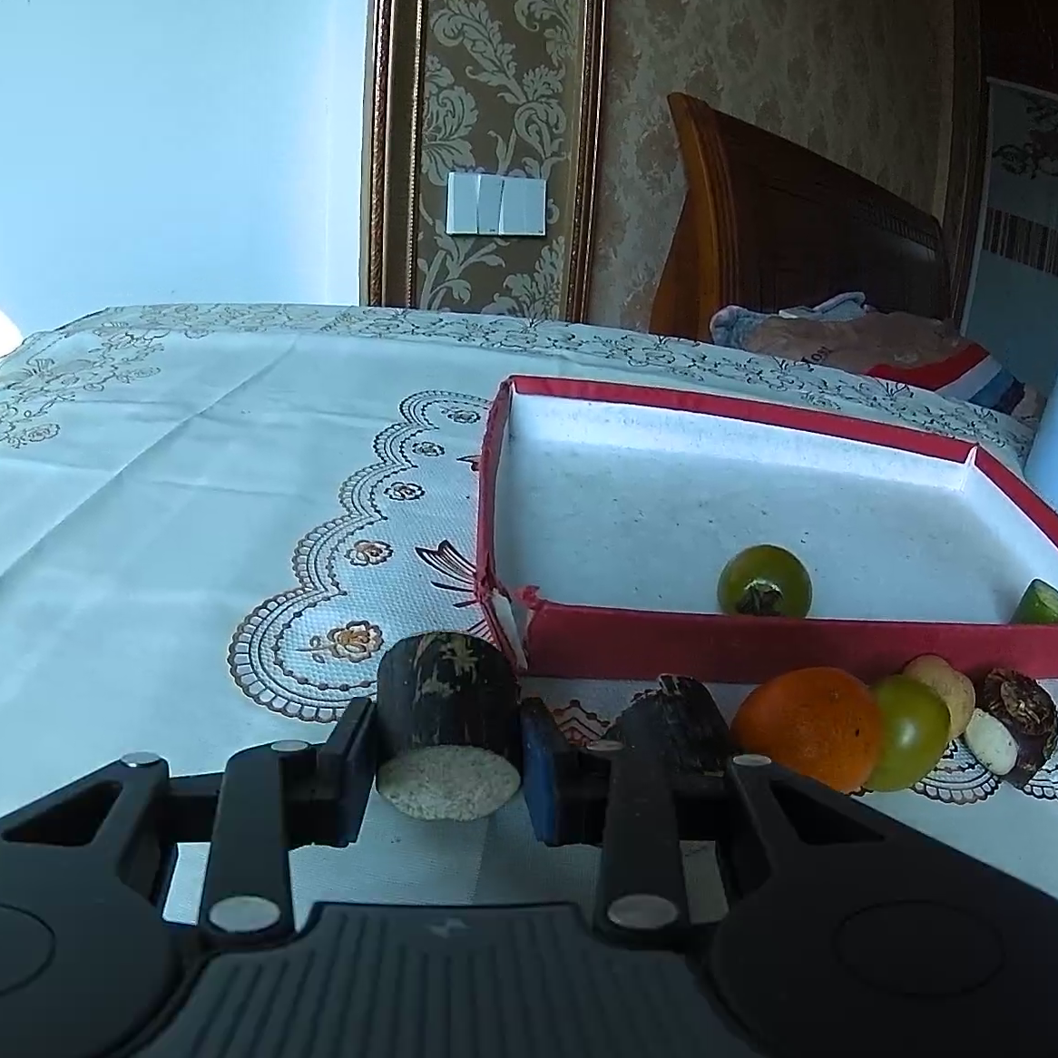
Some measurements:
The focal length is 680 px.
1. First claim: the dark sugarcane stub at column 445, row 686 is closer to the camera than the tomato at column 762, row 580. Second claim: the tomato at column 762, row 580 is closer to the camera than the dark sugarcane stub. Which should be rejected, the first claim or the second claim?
the second claim
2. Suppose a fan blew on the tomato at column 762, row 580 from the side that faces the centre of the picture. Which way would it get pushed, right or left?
right
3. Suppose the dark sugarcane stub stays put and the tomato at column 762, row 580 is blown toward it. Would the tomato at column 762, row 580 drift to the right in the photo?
no
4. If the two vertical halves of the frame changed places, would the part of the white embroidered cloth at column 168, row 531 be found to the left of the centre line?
no
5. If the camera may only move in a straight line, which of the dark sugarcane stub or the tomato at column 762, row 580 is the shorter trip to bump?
the dark sugarcane stub
